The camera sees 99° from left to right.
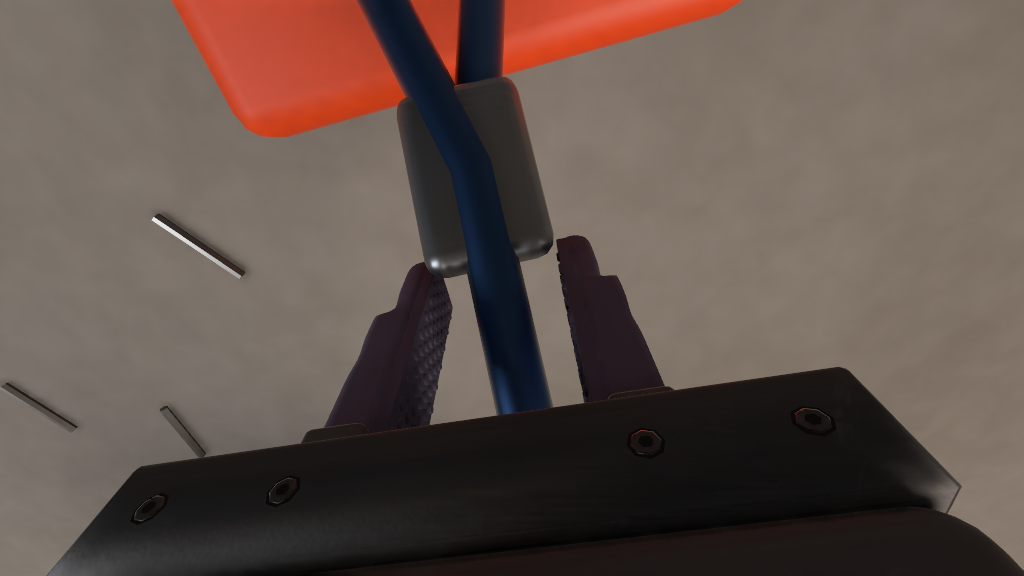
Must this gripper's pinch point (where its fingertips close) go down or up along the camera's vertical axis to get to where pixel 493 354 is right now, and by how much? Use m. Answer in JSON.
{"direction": "down", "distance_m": 0.023}

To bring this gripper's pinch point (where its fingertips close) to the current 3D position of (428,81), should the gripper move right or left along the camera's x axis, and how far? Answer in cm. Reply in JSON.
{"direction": "left", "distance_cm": 2.2}

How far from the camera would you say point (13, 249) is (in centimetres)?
47.4

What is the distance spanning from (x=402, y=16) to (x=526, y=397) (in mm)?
121

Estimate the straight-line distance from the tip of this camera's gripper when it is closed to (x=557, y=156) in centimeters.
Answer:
30.3

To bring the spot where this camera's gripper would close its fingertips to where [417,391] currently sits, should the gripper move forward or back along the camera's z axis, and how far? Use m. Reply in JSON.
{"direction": "back", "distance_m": 0.047}

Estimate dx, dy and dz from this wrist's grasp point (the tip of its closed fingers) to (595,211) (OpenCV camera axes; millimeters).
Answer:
(89, -74, 302)

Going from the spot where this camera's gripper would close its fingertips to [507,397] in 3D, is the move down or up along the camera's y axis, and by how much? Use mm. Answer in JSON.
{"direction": "down", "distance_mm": 34}

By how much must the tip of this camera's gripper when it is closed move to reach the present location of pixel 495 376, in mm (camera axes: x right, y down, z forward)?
(-1, 29, -33)

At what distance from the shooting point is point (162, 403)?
0.590 meters

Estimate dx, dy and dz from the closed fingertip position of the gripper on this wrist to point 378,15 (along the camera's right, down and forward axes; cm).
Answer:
(-3.8, -8.1, -1.4)

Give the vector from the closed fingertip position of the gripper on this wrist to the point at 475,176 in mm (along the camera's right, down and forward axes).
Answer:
(-7, -27, -25)

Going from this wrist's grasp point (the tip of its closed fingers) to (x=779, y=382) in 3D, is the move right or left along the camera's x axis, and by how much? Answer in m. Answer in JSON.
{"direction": "right", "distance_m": 0.041}

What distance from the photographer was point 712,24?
371mm

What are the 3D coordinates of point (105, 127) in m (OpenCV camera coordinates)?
(-0.377, -0.149, 0.410)

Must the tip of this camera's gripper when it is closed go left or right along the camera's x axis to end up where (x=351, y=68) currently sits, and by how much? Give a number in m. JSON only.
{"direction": "left", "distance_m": 0.070}

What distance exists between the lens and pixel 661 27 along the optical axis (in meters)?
0.203

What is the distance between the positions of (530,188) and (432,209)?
1.16 inches

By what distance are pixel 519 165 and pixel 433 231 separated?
32 millimetres

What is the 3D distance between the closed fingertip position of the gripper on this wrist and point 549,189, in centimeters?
30.8
